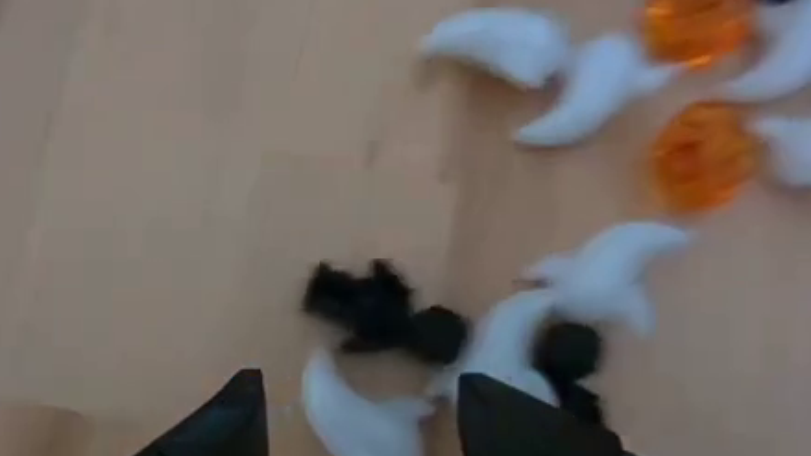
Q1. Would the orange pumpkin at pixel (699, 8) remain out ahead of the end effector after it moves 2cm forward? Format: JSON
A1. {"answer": true}

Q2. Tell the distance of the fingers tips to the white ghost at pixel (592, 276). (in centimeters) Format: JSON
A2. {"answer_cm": 5.5}

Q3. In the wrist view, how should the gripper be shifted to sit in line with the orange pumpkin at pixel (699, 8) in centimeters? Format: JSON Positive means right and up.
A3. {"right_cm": 7.8, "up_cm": 7.3}

